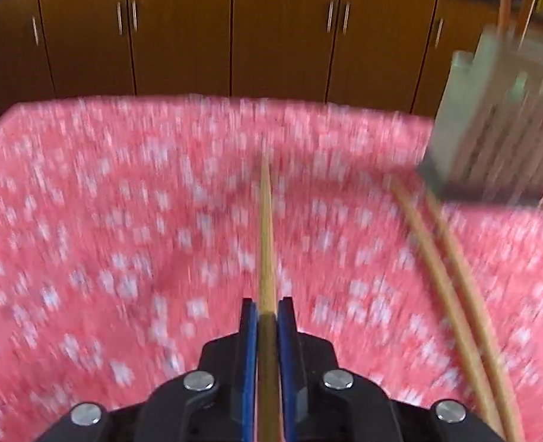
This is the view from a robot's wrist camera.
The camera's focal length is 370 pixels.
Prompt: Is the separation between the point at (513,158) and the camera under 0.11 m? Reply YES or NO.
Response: NO

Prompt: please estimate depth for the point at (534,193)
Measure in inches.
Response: 10.9 in

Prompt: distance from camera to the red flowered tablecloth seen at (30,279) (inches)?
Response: 7.7 in

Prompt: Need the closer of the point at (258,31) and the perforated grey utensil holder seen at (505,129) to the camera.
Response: the perforated grey utensil holder seen at (505,129)

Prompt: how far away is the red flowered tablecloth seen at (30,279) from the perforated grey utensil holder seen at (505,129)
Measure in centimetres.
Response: 35.1 cm

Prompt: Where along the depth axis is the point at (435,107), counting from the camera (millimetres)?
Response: 1437 mm

